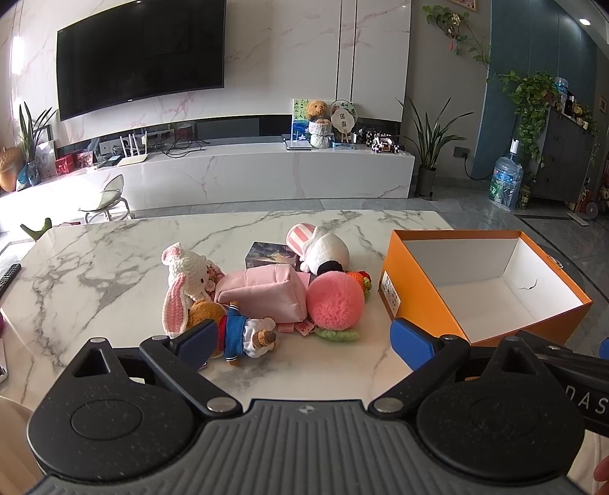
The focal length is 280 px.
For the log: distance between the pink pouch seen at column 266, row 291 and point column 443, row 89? 214.0cm.
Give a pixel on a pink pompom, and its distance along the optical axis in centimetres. column 335, row 300, 34.5cm
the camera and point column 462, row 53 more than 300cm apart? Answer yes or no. No.
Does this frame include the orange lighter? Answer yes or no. No.
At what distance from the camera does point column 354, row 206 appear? 170.1cm.
